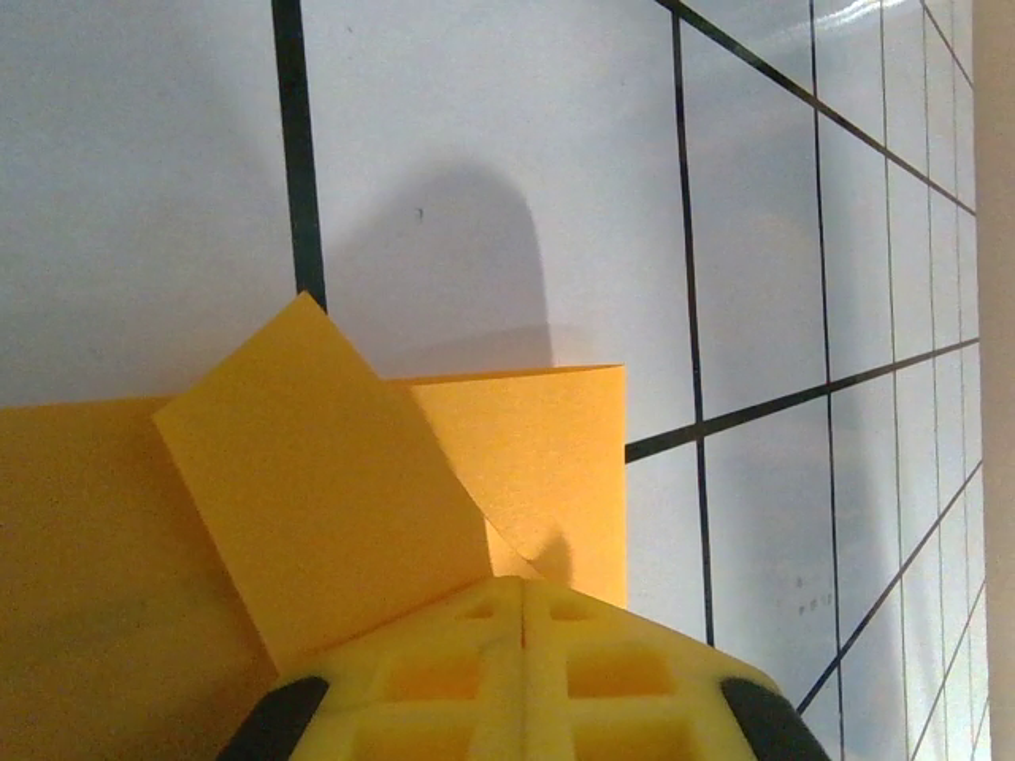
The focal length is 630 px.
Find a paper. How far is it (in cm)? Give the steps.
Position in the image: (317, 476)
Opposite edges: (210, 532), (427, 420)
Size in pixels = √((427 - 210)² + (532 - 420)²) = 244 px
Real size ≈ 2.8 cm
Depth = focal length × real size / size in pixels = 630 × 2.8 / 244 = 7.2 cm
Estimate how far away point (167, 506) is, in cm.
6.2
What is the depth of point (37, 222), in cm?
5.8
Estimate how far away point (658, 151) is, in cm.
13.9
